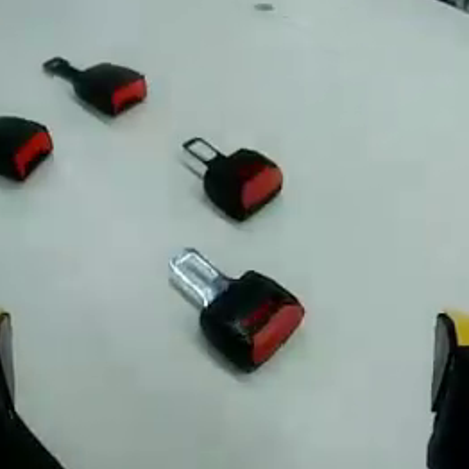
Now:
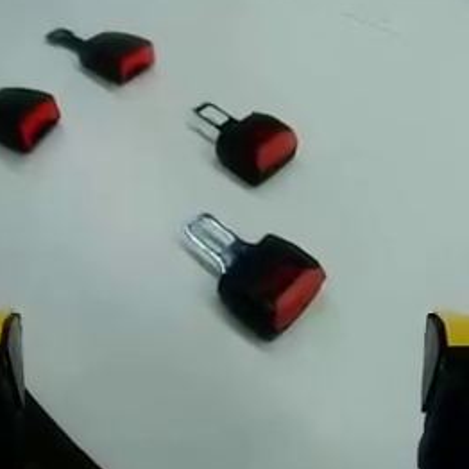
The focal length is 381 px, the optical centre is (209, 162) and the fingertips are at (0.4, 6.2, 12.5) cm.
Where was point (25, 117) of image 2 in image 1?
[20, 147]
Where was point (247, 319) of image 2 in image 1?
[228, 352]
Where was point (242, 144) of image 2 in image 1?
[229, 180]
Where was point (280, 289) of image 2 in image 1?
[258, 324]
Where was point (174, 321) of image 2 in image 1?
[158, 353]
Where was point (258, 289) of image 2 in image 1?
[239, 324]
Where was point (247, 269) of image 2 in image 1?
[228, 304]
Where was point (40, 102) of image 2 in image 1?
[34, 134]
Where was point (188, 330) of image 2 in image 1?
[172, 362]
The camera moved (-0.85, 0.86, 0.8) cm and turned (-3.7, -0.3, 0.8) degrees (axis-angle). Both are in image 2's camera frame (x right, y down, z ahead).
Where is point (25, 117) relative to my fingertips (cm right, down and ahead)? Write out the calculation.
Match in image 1: (20, 147)
Lens distortion: too large to triangulate
Estimated depth: about 29.3 cm
Right of the camera: about -15.4 cm
Down from the camera: about -3.8 cm
Offset = (right, down, depth) - fingertips = (-15.4, -3.8, 29.3) - (0.4, 6.2, 12.5) = (-15.8, -10.0, 16.8) cm
Between the fingers? no
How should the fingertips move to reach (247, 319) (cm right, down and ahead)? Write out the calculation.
Match in image 1: (228, 352)
Lens distortion: too large to triangulate
Estimated depth: about 20.8 cm
Right of the camera: about 2.3 cm
Down from the camera: about 9.1 cm
Offset = (right, down, depth) - fingertips = (2.3, 9.1, 20.8) - (0.4, 6.2, 12.5) = (1.9, 2.9, 8.3) cm
Between the fingers? no
